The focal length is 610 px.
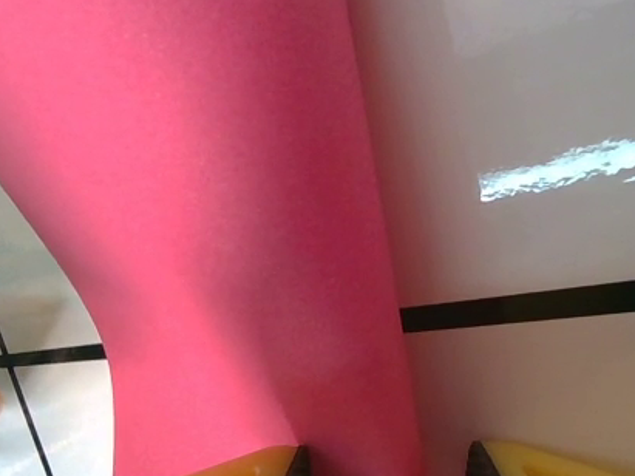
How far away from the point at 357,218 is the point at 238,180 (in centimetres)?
2.0

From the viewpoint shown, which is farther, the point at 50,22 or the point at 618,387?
the point at 50,22

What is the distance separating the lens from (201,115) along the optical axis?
0.310 feet

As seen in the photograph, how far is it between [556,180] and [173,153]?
60 millimetres

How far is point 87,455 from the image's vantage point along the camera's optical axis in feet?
0.557

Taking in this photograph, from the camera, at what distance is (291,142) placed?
0.283 ft

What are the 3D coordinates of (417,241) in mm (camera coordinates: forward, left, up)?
(89, -15, -1)

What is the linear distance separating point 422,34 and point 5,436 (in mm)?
186

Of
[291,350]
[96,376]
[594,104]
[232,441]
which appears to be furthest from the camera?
[96,376]

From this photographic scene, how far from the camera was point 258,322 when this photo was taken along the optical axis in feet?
0.328

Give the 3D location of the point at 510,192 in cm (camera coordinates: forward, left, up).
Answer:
(7.8, -2.5, 0.6)

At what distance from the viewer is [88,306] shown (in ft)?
0.474

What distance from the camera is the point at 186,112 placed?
0.096 m

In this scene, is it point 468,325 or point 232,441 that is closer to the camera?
point 468,325

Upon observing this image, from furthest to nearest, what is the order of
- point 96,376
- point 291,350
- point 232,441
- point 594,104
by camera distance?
point 96,376
point 232,441
point 291,350
point 594,104

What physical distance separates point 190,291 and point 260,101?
40 mm

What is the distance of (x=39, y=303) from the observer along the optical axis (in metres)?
0.164

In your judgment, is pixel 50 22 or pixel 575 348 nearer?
pixel 575 348

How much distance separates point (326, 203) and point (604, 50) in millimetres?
41

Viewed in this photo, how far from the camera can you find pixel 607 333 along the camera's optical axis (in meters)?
0.074

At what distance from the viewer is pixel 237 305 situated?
0.336ft

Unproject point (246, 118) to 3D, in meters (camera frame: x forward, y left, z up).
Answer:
(0.089, 0.010, 0.017)

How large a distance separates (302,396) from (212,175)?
0.038m
